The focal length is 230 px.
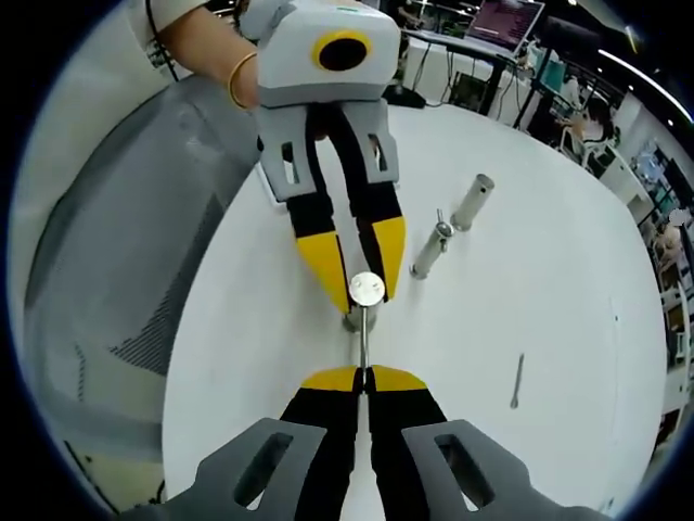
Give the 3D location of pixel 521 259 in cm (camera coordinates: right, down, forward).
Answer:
(18.4, -0.6, 21.4)

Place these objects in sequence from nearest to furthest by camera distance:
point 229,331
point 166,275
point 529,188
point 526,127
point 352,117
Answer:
point 352,117 < point 229,331 < point 166,275 < point 529,188 < point 526,127

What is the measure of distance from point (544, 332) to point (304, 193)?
256 millimetres

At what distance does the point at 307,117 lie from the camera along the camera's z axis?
0.109 meters

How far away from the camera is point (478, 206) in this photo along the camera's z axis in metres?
0.192

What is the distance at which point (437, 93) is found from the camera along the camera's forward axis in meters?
1.426

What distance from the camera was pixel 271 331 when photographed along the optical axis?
0.167 meters

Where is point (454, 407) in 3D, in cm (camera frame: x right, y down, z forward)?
(7.6, 11.2, 14.5)

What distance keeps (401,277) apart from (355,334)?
0.064 m

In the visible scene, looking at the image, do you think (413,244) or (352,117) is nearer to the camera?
(352,117)

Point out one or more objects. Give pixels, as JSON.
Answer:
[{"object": "thin cotter pin", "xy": [365, 340]}]

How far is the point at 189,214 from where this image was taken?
0.221 metres

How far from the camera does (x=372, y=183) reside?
0.123m

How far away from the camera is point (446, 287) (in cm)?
19.4

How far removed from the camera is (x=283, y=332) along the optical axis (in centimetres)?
16.7

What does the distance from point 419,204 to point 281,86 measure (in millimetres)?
189

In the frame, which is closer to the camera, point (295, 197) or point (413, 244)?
point (295, 197)

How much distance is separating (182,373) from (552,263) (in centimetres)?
41.9
